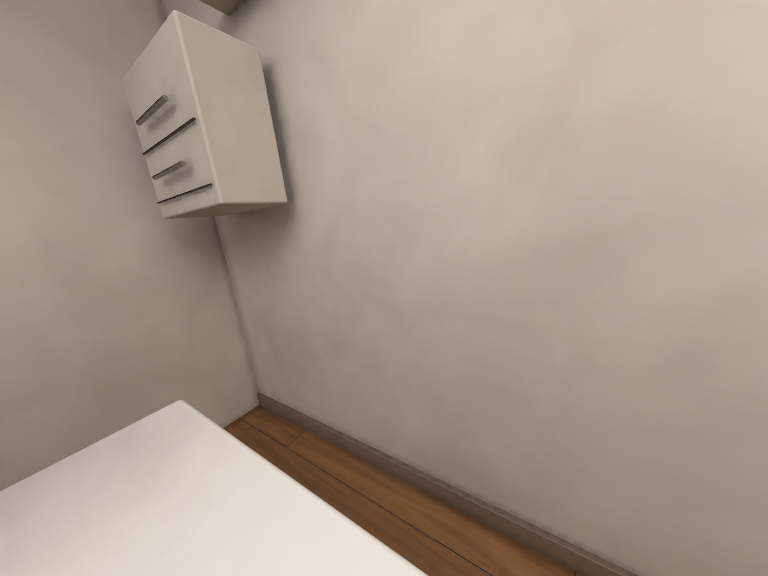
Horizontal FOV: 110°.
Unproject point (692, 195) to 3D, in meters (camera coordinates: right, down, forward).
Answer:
(0.557, -0.167, 0.488)

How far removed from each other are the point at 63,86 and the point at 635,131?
70.99 inches

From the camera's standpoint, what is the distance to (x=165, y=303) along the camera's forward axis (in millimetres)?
1301

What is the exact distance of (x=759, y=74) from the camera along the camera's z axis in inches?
16.42

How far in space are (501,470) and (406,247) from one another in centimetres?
77.7

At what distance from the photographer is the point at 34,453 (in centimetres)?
100.0

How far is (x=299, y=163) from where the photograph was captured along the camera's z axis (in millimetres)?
1006

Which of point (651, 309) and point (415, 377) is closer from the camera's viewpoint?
point (651, 309)

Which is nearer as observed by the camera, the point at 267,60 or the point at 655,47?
the point at 655,47

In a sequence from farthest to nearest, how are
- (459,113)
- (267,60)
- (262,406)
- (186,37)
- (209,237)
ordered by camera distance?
(262,406) → (209,237) → (267,60) → (186,37) → (459,113)

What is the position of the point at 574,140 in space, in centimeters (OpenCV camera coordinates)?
(39.3, -30.4, 55.8)

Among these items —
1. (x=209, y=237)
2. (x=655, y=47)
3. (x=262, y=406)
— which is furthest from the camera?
(x=262, y=406)

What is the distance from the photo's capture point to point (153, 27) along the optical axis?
1.211 metres

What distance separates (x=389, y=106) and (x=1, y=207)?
134.0 cm

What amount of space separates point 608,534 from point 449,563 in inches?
18.23

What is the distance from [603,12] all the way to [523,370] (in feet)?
2.522

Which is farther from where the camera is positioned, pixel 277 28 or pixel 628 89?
pixel 277 28

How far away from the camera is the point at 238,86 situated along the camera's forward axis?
85.6 cm

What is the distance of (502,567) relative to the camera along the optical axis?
825 mm

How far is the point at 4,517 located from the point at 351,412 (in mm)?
992

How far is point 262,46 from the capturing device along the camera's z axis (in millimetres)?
957

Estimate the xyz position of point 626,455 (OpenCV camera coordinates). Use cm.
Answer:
(59.0, 40.7, 65.8)

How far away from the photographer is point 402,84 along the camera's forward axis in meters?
0.721
